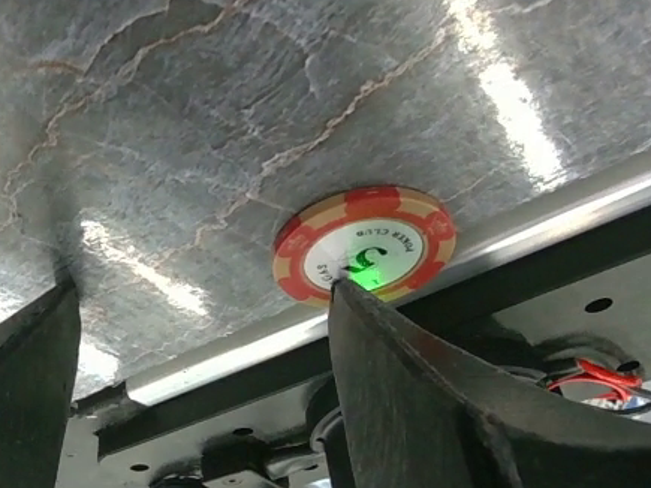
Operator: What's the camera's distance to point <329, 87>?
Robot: 0.111 m.
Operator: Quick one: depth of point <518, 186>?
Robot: 0.141 m or so.
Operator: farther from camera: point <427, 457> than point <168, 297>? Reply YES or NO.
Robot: NO
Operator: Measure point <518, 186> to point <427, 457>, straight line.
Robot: It comes to 0.071 m.
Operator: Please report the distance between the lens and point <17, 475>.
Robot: 0.096 m from the camera.
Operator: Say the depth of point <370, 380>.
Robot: Point <370, 380> sits about 0.114 m away.
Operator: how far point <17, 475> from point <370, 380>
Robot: It comes to 0.060 m.
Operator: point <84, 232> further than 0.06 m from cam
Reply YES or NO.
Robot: YES
